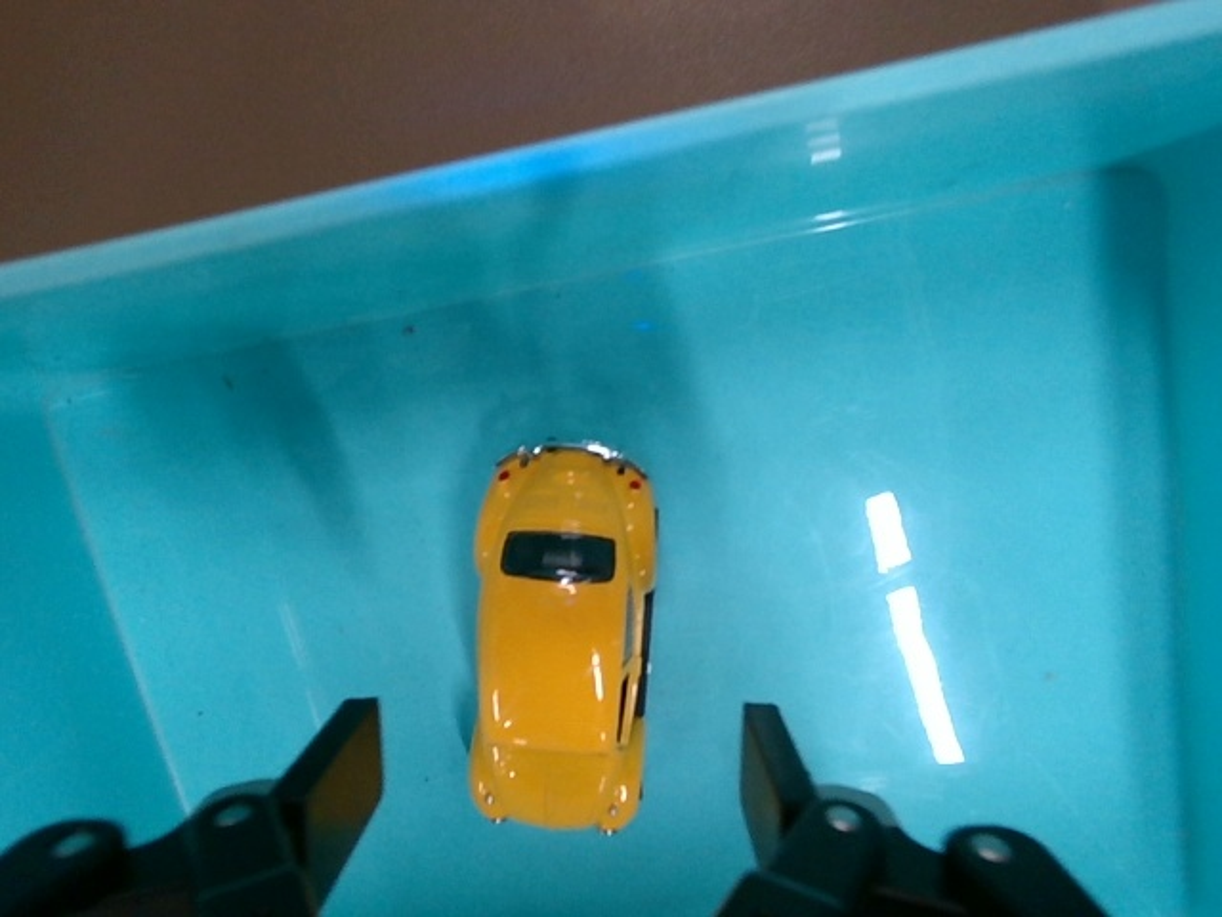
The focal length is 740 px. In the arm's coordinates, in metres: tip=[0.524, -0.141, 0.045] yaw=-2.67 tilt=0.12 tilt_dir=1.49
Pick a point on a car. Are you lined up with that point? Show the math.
Car: pixel (562, 640)
Where the gripper would land: (573, 699)
Gap right in the picture ≈ -0.003 m
Gap up in the picture ≈ 0.015 m
Picture right, in the arm's axes = (cos(yaw), sin(yaw)) = (cos(-2.67), sin(-2.67)) = (-0.891, -0.454)
Picture up, in the arm's axes = (-sin(yaw), cos(yaw)) = (0.454, -0.891)
Move = gap right × picture right + gap up × picture up = -0.003 × (-0.891, -0.454) + 0.015 × (0.454, -0.891) = (0.009, -0.012) m
New position = tip + move = (0.524, -0.141) + (0.009, -0.012) = (0.533, -0.153) m
Length of the move = √(0.009² + (-0.012)²) = 0.015 m
Lined up (within 0.02 m)? 0.015 < 0.02, so yes
